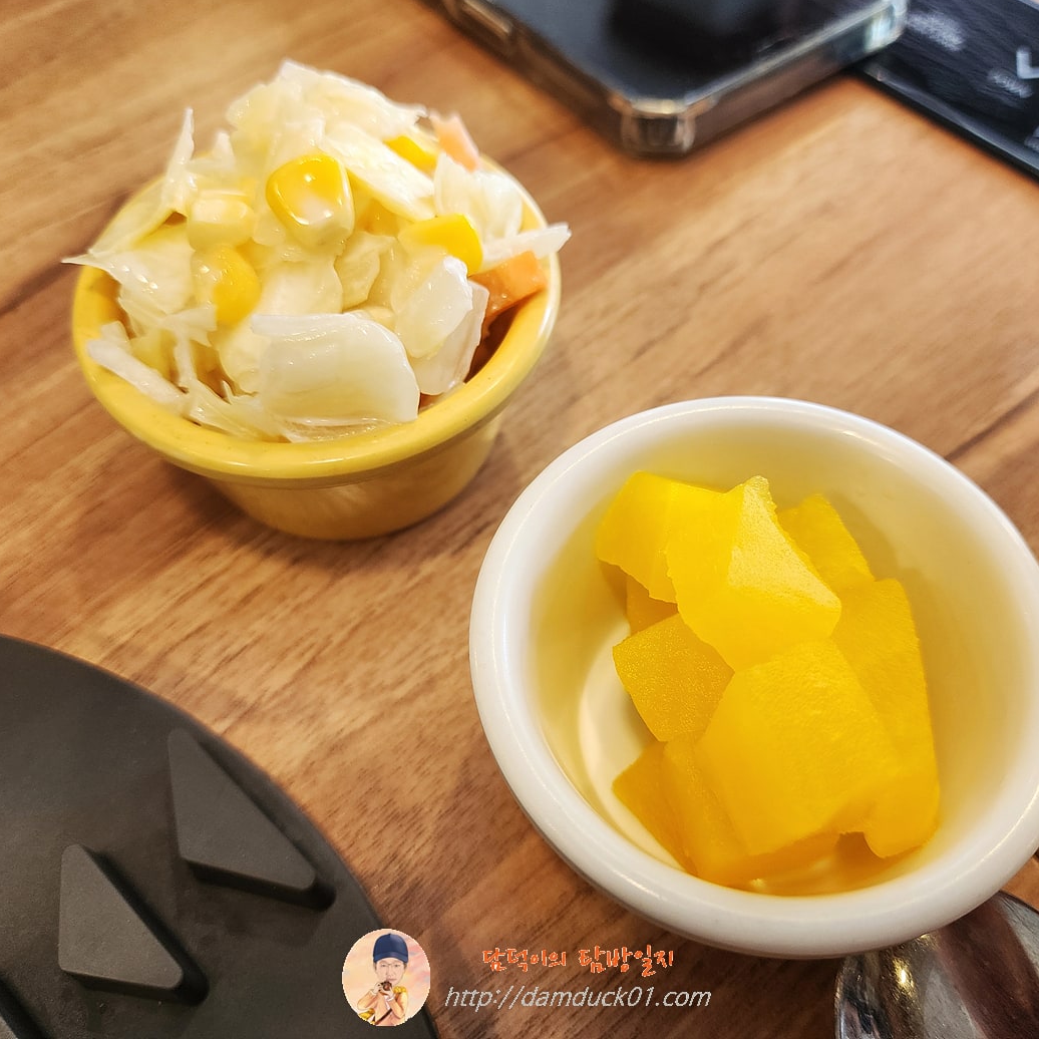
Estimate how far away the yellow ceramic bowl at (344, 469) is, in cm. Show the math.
Endpoints: (71, 335), (556, 326)
Actual size ≈ 7.5 cm
Apparent size = √((556 − 71)² + (335 − 326)²) = 485 px
Focal length ≈ 960 px
Distance from the camera = focal length × actual size ÷ apparent size = 960 × 7.5 ÷ 485 = 14.8 cm
